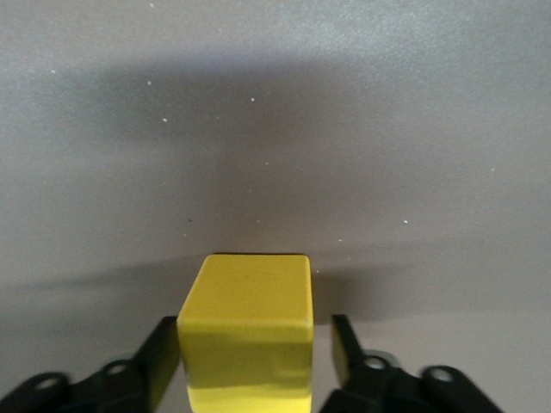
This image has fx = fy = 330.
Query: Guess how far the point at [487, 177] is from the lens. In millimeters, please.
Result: 148 millimeters
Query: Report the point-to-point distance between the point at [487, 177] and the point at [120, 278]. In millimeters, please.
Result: 188 millimeters
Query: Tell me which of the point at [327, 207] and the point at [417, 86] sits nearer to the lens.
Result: the point at [417, 86]
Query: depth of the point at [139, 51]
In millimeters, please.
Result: 136 millimeters
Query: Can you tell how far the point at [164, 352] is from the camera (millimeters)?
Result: 132 millimeters
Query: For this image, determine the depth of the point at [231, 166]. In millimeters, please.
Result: 153 millimeters
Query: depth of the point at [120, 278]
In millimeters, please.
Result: 178 millimeters
